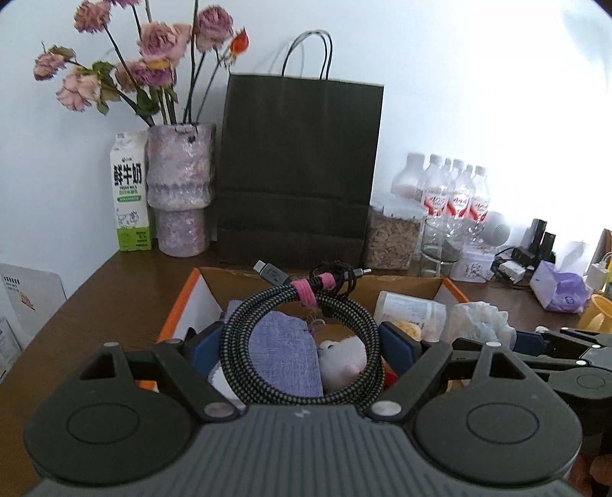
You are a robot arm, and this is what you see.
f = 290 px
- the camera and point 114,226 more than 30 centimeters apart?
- Yes
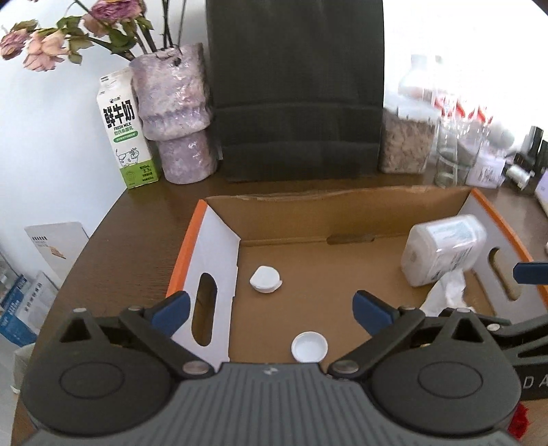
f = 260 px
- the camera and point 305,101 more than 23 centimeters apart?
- Yes
